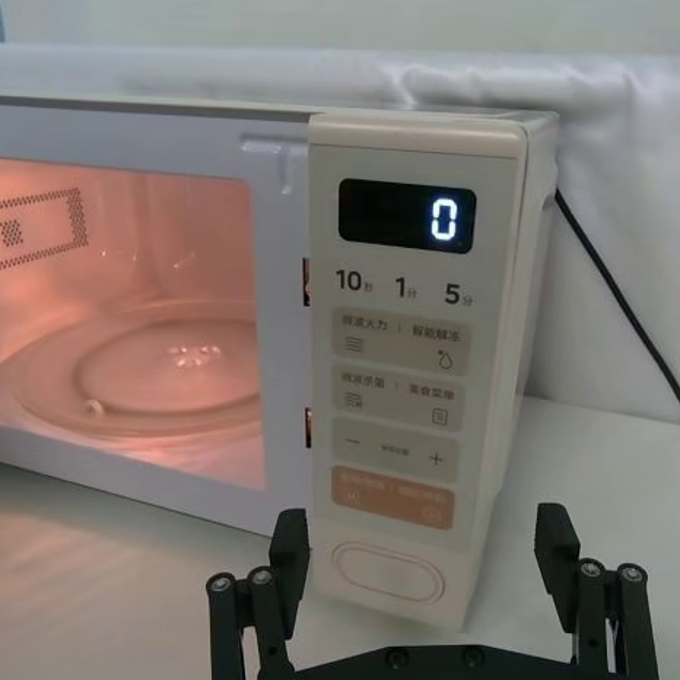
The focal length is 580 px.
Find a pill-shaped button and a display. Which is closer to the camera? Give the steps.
Pill-shaped button: at (388, 577), depth ≈ 28.5 cm
Display: at (407, 215), depth ≈ 21.6 cm
Comparison: 21.6 < 28.5
Answer: display
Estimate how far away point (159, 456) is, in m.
0.361
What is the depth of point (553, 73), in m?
0.438
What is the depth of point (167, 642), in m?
0.293
